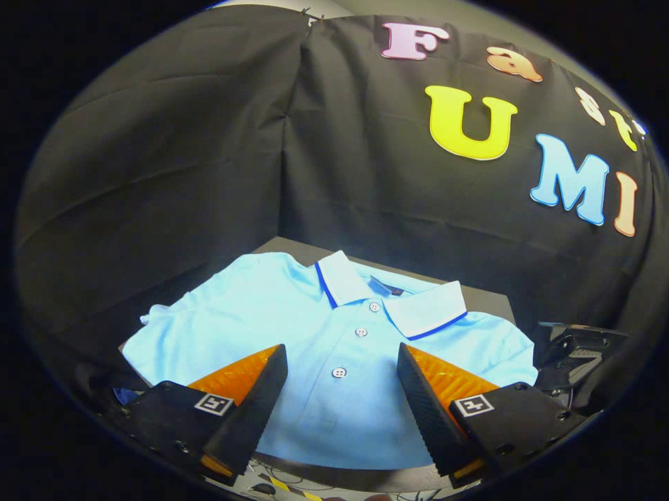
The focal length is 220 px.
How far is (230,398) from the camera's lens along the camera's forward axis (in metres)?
0.070

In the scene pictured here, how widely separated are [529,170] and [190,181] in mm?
1002

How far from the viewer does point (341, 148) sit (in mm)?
637

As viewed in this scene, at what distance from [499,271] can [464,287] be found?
52.6 cm

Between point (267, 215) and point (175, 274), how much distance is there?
0.380m

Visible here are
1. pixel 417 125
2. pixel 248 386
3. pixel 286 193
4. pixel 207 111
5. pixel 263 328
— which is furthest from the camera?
pixel 286 193

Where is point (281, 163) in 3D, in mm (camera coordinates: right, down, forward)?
(-178, -330, 680)

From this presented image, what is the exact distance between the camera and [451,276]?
710 millimetres

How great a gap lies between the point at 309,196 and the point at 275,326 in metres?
0.614

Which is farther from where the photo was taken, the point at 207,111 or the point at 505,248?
the point at 505,248

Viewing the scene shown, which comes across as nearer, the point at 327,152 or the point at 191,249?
the point at 191,249

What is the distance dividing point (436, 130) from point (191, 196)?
75.4 cm

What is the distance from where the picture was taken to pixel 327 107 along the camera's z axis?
0.572 meters

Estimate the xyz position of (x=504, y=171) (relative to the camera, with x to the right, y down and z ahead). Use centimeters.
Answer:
(52.0, -28.8, 49.8)

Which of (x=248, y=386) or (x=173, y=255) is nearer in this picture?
(x=248, y=386)

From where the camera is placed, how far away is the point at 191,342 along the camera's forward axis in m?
0.149

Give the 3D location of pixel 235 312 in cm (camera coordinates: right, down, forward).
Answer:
(-9.7, 6.8, 19.4)

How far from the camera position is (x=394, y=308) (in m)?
0.200

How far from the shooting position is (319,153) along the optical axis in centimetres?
65.5

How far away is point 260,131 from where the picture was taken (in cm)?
57.0

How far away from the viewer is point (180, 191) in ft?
1.558

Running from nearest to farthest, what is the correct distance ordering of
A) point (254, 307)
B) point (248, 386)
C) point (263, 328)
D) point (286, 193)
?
1. point (248, 386)
2. point (263, 328)
3. point (254, 307)
4. point (286, 193)

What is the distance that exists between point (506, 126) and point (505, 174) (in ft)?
0.637
